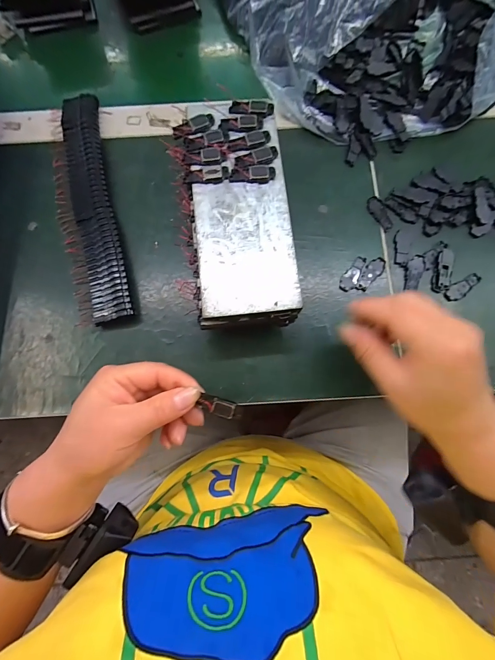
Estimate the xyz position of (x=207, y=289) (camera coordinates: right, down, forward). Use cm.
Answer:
(-3.2, -3.2, 24.3)

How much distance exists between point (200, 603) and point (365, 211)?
358 millimetres

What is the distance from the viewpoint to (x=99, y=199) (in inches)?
12.01

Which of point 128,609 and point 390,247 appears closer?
point 128,609

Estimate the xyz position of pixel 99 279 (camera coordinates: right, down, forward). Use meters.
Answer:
(-0.142, -0.048, 0.292)

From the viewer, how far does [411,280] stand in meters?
0.304

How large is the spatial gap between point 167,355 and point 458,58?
1.516 feet

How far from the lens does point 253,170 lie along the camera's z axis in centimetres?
25.9

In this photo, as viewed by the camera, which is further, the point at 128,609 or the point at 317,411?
the point at 317,411

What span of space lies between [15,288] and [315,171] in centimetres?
33.4

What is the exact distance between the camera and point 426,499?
23.4 centimetres

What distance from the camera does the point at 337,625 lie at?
7.06 inches

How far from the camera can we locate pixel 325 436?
0.482 metres

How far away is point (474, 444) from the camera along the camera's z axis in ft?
0.697

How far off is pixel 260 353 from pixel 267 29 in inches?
13.21

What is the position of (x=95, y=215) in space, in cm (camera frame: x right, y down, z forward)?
(-15.1, -11.4, 30.4)

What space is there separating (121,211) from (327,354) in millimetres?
258

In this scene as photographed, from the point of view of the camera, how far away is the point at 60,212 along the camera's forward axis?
12.38 inches

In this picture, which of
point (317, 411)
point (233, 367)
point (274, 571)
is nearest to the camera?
point (274, 571)

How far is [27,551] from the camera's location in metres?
0.216

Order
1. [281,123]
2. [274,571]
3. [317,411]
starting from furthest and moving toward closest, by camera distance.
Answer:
[317,411] > [281,123] > [274,571]

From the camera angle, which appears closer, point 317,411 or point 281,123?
point 281,123
